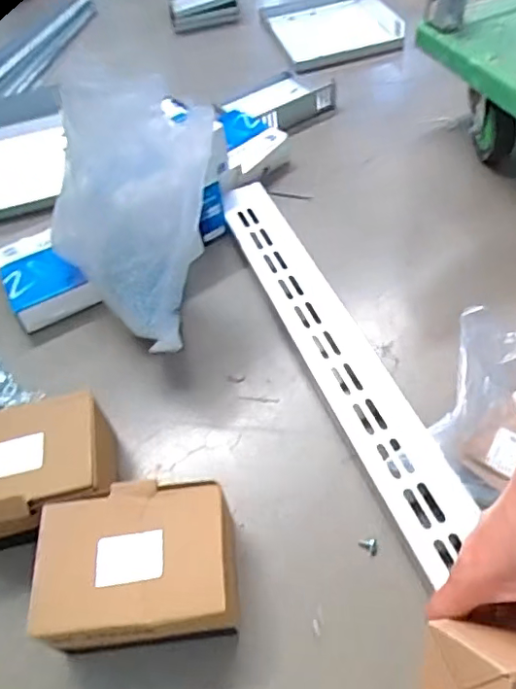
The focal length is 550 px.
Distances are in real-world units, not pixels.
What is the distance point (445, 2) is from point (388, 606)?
0.743 meters

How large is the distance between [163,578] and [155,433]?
188 mm

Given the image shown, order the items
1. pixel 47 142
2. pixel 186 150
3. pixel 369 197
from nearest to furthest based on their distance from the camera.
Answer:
1. pixel 186 150
2. pixel 369 197
3. pixel 47 142

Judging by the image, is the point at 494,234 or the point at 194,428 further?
the point at 494,234

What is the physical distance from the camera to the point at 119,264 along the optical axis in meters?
0.663

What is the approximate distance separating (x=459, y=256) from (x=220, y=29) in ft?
2.485

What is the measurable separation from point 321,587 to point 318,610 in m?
0.019

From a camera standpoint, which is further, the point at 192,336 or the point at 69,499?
the point at 192,336

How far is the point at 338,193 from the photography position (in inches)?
31.68

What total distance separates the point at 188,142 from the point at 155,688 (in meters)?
0.565

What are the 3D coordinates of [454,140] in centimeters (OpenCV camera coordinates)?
(29.7, -30.8, 82.7)

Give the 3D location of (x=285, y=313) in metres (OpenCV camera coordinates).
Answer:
(0.032, -0.037, 0.654)

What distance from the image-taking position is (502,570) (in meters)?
0.298

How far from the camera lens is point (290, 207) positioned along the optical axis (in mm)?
773

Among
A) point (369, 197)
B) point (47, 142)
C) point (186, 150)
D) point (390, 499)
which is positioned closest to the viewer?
point (390, 499)

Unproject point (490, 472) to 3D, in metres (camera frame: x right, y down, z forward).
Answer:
(0.211, 0.116, 0.496)

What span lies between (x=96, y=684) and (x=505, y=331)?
0.476 m

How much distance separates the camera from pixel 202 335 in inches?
25.26

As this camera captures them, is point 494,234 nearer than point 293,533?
No

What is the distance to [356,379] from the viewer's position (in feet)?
1.880

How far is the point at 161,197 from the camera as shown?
66.1 centimetres

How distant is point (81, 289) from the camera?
66.0 centimetres

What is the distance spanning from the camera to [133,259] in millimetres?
667
